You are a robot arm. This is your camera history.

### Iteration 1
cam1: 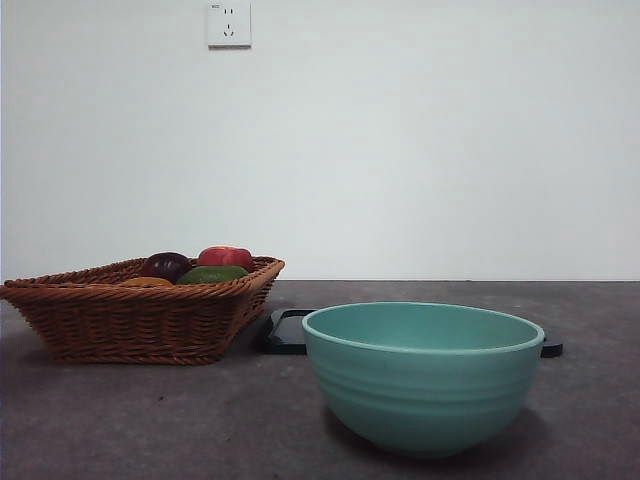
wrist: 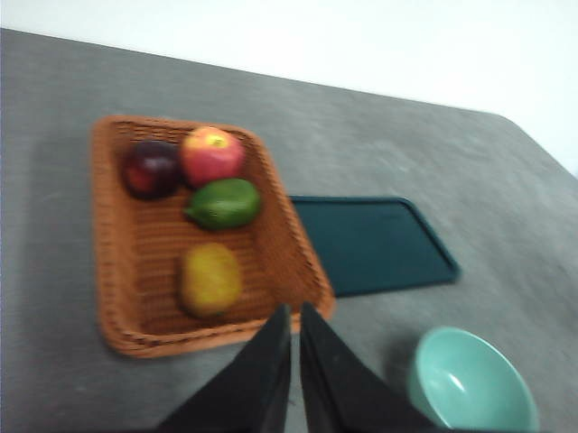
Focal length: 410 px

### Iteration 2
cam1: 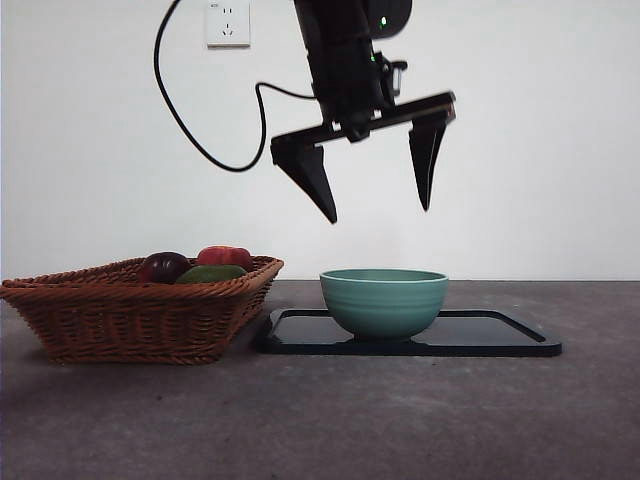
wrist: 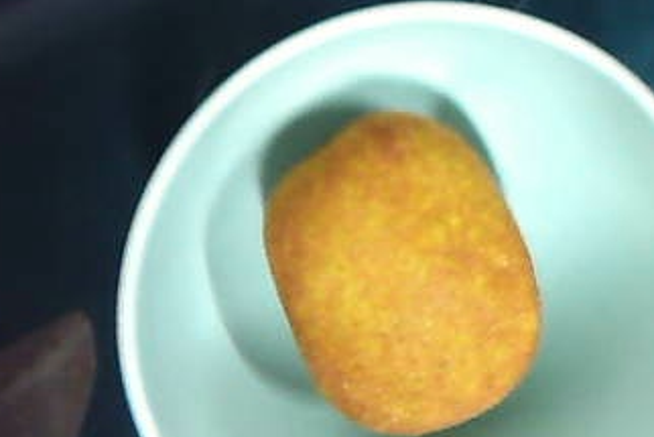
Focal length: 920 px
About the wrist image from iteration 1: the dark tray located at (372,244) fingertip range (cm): 44.2
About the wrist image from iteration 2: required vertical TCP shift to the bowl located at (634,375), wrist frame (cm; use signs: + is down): 5.8
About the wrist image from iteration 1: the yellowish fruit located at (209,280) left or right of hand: left
